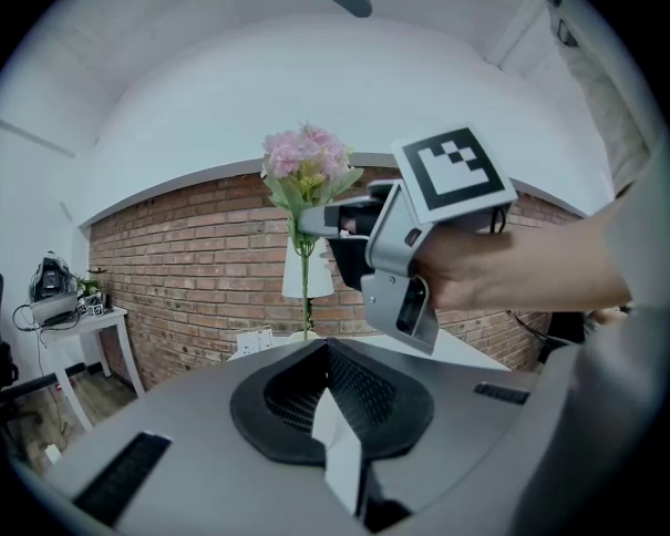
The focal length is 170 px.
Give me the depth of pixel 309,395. 8.7 centimeters
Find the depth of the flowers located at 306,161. 15.2 centimeters
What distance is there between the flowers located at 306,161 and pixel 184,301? 90.2 centimeters
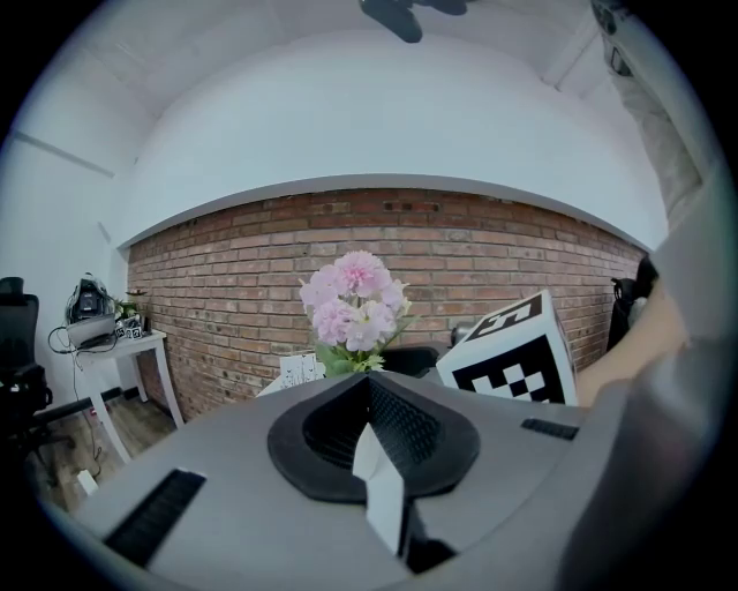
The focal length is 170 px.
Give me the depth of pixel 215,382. 70.8 centimeters
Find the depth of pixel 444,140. 49.2 centimeters
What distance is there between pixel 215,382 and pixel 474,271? 139.4 centimeters
